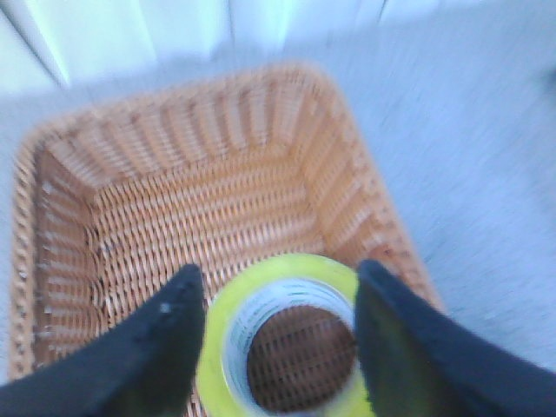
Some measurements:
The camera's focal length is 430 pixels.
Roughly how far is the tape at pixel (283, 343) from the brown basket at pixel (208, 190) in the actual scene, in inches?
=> I'd say 5.3 in.
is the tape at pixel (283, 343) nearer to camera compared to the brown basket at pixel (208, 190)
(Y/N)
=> Y
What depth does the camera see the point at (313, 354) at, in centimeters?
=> 28.3 cm.
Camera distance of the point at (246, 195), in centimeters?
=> Close to 34.6 cm.
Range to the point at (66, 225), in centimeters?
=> 30.3 cm, roughly.
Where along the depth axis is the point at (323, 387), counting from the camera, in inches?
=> Approximately 10.7 in.
